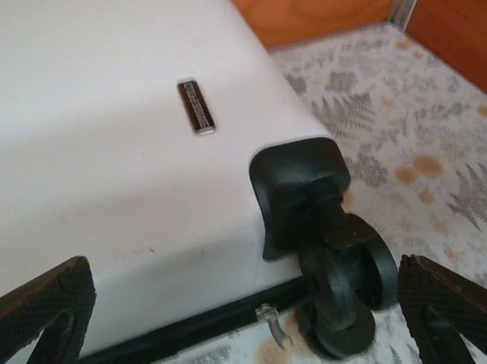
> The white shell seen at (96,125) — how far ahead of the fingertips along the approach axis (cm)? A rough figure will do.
13cm ahead.
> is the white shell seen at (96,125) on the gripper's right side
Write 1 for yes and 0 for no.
0
